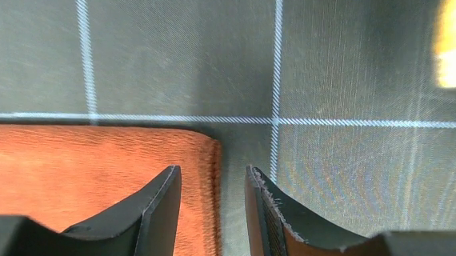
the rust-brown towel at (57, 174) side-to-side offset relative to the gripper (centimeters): left 9.9
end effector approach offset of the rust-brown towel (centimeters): 2.5
